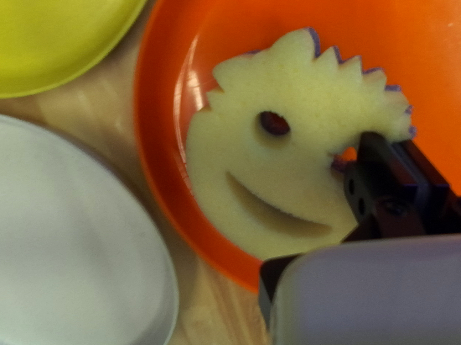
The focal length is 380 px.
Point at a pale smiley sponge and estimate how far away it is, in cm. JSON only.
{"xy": [265, 181], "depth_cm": 17.1}
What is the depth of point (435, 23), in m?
0.194
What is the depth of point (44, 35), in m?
0.226
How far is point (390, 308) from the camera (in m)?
0.066
